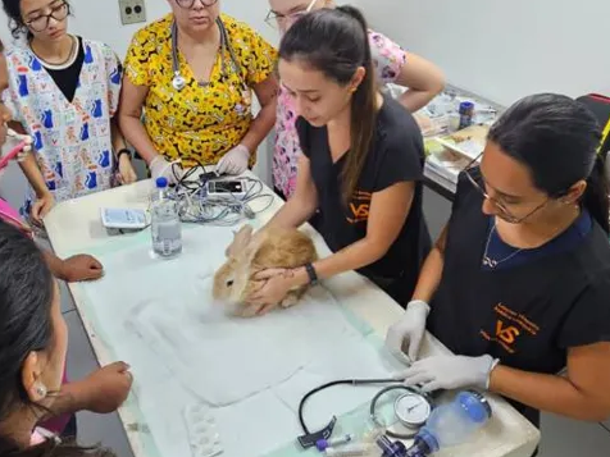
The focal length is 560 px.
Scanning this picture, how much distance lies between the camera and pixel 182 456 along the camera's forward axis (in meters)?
1.05

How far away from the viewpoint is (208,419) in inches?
44.0

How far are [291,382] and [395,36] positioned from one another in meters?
2.46

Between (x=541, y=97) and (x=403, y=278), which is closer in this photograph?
(x=541, y=97)

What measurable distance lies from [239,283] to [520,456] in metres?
0.69

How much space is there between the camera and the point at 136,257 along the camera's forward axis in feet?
5.18

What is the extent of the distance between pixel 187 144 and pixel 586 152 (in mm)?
1435

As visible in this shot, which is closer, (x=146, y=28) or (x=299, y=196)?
(x=299, y=196)

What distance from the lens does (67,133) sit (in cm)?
203

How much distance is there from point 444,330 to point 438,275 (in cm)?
14

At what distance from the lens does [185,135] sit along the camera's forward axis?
2130 mm

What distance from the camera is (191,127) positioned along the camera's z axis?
83.6 inches

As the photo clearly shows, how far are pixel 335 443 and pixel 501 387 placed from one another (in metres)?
0.37

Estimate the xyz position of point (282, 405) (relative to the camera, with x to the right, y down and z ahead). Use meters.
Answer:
(-0.05, 0.37, 1.16)

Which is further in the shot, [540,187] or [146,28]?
[146,28]

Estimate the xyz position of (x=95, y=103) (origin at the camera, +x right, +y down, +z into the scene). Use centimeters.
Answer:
(-80, -48, 206)

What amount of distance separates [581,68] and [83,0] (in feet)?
7.15

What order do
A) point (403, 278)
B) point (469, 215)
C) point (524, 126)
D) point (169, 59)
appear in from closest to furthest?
point (524, 126) < point (469, 215) < point (403, 278) < point (169, 59)

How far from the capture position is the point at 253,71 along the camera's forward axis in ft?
7.12

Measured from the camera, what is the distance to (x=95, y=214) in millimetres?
1767

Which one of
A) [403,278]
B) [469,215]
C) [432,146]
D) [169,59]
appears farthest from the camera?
[432,146]

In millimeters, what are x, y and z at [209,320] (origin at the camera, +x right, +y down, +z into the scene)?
(-237, 228, 1370)

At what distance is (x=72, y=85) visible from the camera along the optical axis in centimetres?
200
